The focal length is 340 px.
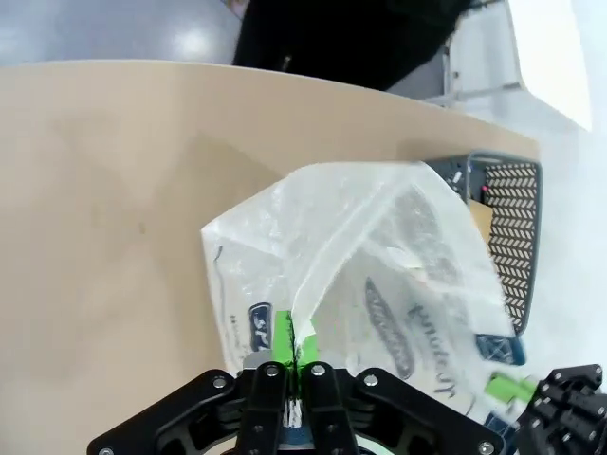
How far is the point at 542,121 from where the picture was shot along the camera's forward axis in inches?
45.58

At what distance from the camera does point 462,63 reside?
152.6 centimetres

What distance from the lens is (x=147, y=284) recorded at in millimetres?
365

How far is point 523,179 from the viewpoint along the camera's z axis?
20.08 inches

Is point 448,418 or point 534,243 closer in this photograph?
point 448,418

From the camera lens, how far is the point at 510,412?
20.8 centimetres

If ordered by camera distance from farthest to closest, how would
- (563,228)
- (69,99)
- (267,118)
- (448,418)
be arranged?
(563,228) → (267,118) → (69,99) → (448,418)

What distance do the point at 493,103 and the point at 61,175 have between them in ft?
5.605

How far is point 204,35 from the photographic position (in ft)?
3.621

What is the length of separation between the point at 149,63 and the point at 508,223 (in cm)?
61.8

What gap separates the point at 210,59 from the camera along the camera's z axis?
1132 mm

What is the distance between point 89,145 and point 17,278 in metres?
0.176

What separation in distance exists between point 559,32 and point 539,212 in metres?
0.704

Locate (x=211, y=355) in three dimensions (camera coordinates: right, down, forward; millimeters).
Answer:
(-127, 141, 411)

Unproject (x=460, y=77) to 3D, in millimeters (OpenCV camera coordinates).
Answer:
(798, -897, 1550)

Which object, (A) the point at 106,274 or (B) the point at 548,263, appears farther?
(B) the point at 548,263

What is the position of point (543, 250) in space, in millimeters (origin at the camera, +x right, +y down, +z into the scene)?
(915, 19, 1127)

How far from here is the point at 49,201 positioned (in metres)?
0.299

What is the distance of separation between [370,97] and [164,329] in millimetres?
411

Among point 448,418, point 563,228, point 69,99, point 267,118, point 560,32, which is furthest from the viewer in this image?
point 563,228

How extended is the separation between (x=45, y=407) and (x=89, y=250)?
0.739 feet

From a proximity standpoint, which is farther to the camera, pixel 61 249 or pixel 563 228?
pixel 563 228

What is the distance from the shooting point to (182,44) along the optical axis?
1.073m
